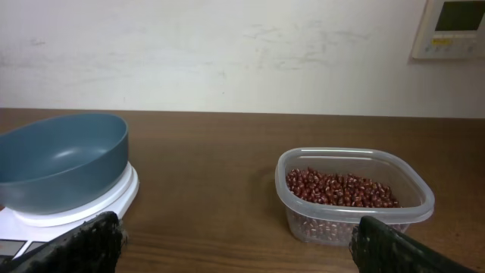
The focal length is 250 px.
The lateral move that lines the hand up with the scale at 27,230 is 249 mm to the left.
Compared with the fingertips, the bowl at 64,152 sits off to the side by 269 mm to the left.
Looking down the gripper's axis, the fingertips are behind the bowl at 64,152 by 253 mm.
The remaining forward travel before the fingers are even with the scale at 27,230 is 139 mm.
